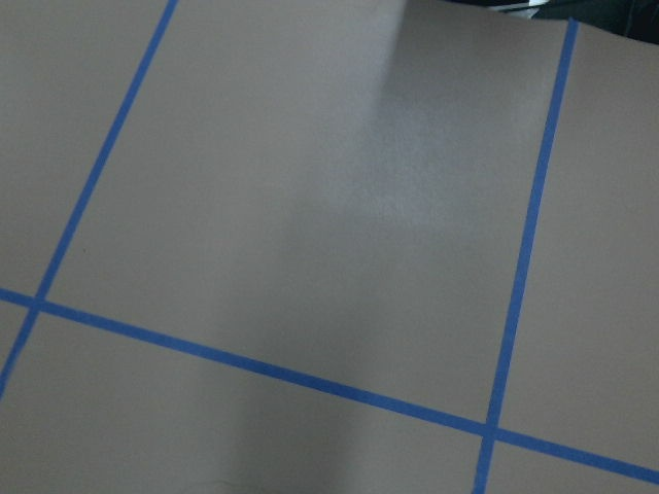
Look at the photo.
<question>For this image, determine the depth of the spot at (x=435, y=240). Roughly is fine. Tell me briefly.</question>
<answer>The camera sees the spot at (x=435, y=240) at a depth of 0.42 meters.</answer>
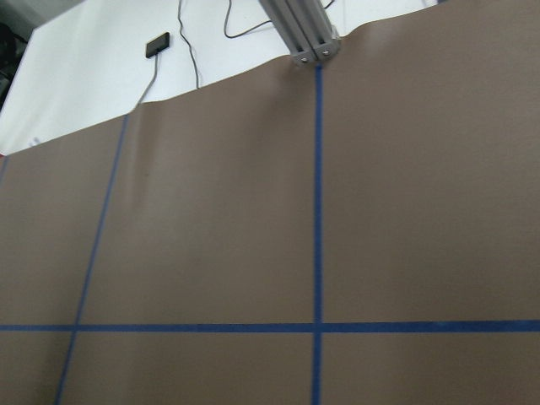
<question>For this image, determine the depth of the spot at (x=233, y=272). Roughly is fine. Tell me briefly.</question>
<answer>The camera sees the spot at (x=233, y=272) at a depth of 0.46 meters.</answer>
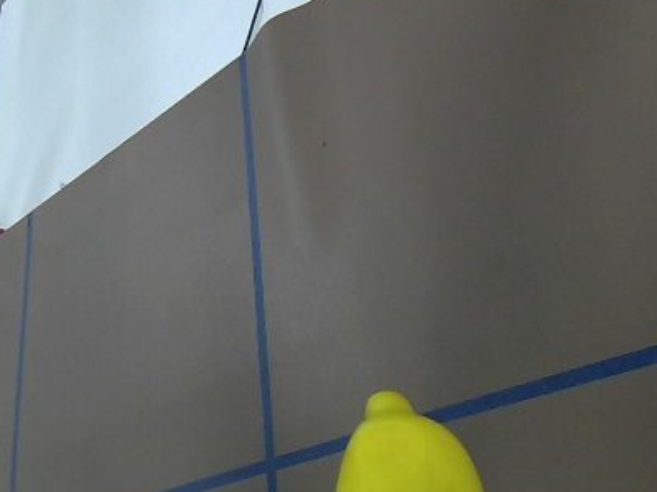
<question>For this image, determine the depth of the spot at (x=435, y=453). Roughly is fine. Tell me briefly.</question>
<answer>The camera sees the spot at (x=435, y=453) at a depth of 0.16 meters.</answer>
